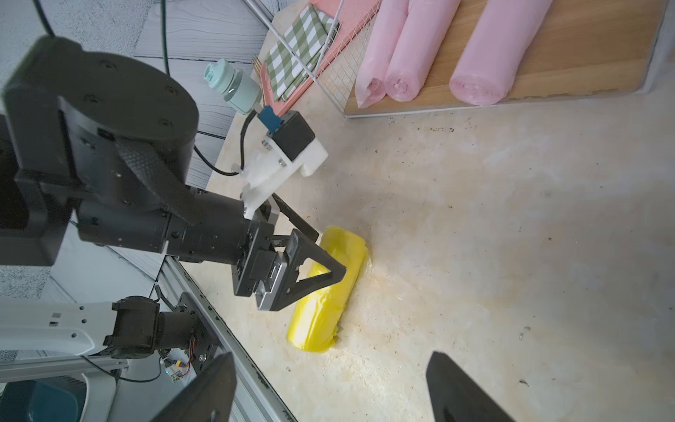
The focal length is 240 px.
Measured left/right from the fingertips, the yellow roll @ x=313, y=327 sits 2.3 centimetres to the left.
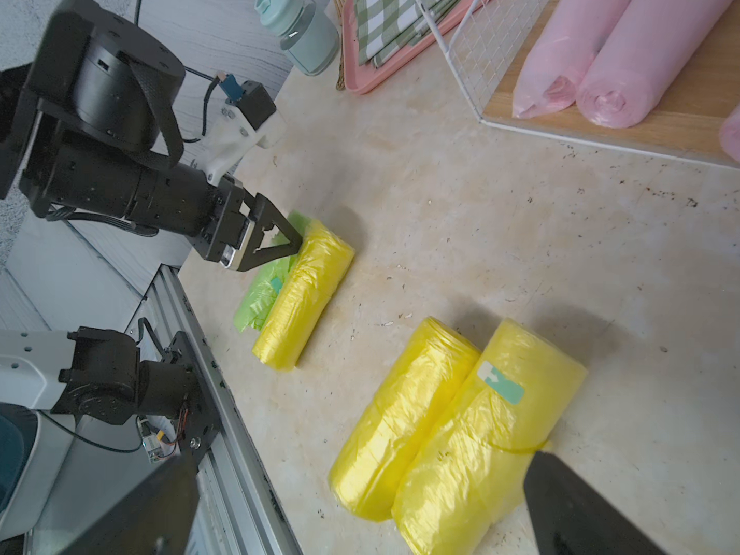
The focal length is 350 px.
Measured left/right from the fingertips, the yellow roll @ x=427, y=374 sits 4.0 centimetres to the right.
